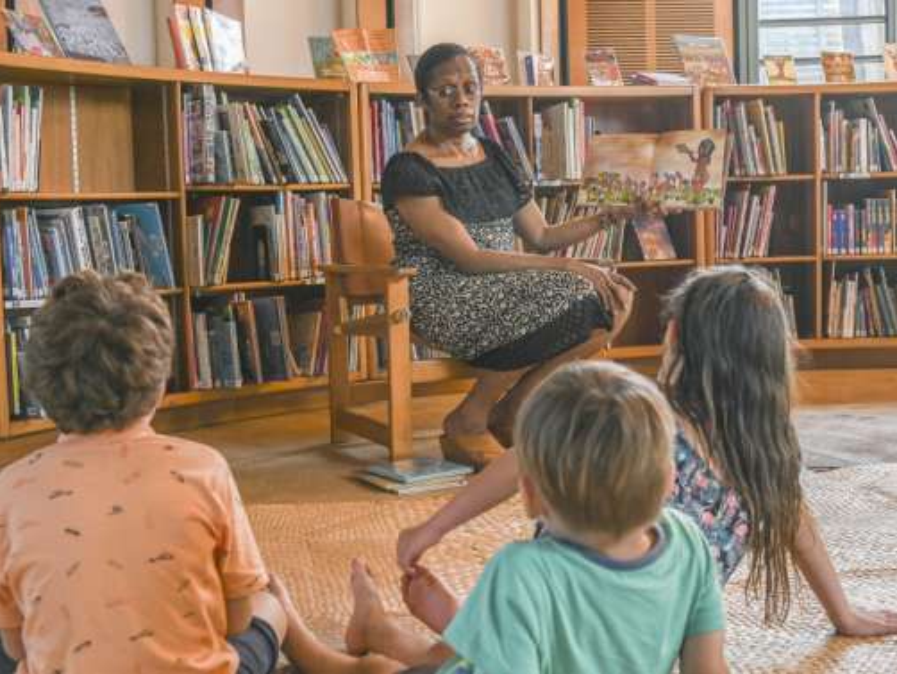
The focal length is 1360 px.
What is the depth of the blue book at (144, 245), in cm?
439.1
